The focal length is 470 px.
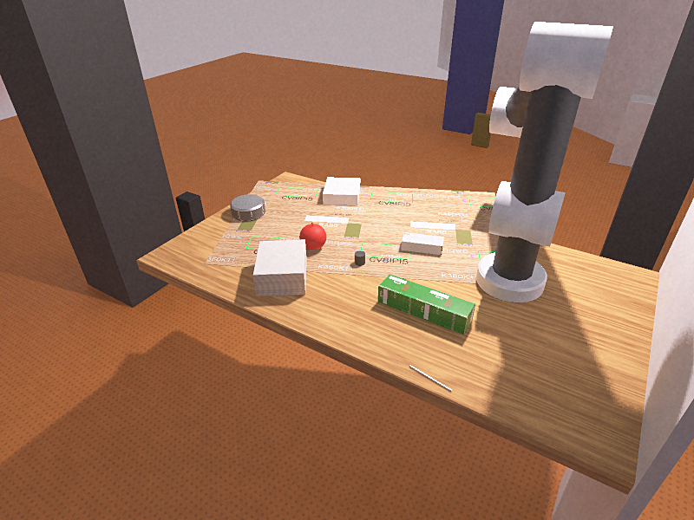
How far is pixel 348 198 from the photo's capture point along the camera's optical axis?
121.5 centimetres

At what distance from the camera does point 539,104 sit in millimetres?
739

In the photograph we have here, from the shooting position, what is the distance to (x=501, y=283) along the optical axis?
2.937 ft

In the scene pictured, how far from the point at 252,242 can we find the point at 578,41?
742 mm

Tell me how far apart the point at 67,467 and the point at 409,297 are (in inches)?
53.42

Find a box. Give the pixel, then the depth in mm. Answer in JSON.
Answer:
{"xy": [422, 243], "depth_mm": 1030}

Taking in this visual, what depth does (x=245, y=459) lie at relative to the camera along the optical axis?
1.535 meters

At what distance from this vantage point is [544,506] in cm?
140.2

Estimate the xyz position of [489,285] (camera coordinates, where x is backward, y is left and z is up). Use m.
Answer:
(-0.908, -0.276, -0.050)

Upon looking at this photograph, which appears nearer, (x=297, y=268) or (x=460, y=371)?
(x=460, y=371)

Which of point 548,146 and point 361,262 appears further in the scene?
point 361,262

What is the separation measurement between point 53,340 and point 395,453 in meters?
1.506

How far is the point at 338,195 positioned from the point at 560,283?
56.7cm

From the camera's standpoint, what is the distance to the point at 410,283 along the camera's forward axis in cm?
89.0

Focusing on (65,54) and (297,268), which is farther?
(65,54)

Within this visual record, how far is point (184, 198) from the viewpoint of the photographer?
2203 millimetres

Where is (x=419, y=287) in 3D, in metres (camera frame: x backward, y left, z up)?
(-0.881, -0.136, -0.051)

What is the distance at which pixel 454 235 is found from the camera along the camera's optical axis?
1103mm
